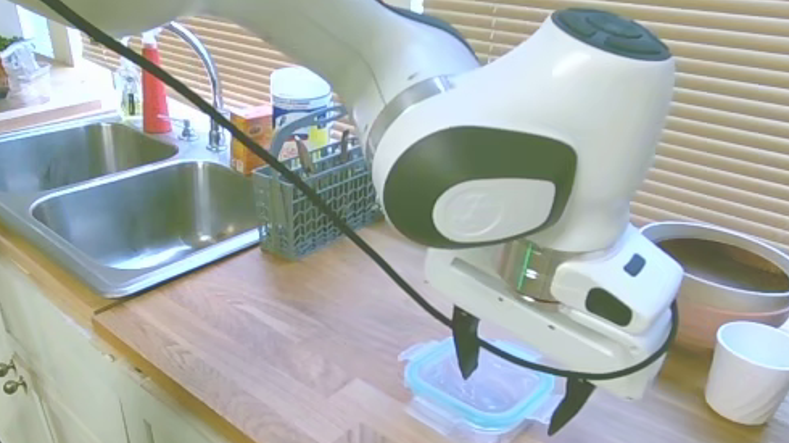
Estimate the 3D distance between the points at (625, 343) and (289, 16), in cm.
30.7
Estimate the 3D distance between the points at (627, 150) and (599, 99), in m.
0.038
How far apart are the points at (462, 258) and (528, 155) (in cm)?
17.8
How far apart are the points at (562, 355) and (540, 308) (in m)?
0.041
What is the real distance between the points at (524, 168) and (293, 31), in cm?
16.6
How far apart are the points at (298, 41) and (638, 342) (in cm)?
29.3
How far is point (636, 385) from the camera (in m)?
0.439
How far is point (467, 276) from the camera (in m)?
0.504
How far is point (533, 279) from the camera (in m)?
0.423
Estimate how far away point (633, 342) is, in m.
0.415
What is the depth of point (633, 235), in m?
0.429
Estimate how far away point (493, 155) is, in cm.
32.7
